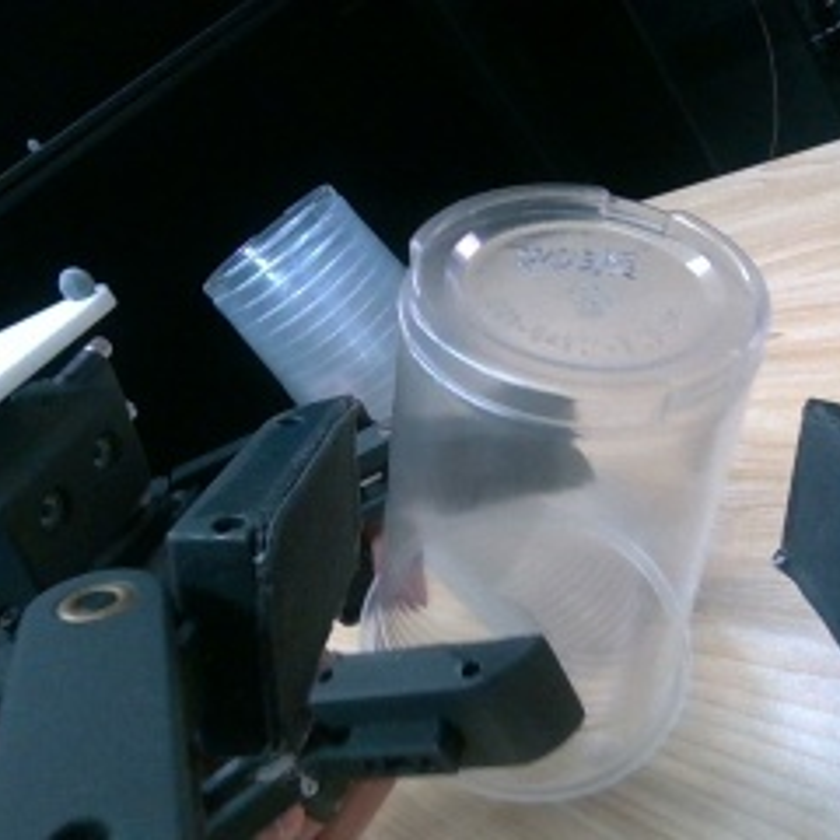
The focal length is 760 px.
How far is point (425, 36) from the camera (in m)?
1.422
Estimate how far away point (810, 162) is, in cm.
47.9
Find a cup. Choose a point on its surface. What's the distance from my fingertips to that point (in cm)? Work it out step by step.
Where the fingertips would meet: pixel (559, 463), depth ≈ 11.2 cm
Cup: pixel (302, 288), depth ≈ 21.4 cm
Ahead = object depth − fingertip depth = 21.4 − 11.2 = 10.2 cm
Right of the fingertips ≈ -6.4 cm
Down from the fingertips ≈ -4.3 cm
Distance = √(ahead² + right² + down²) = √(10.2² + (-6.4)² + (-4.3)²) = 12.8 cm
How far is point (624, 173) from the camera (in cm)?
164.5
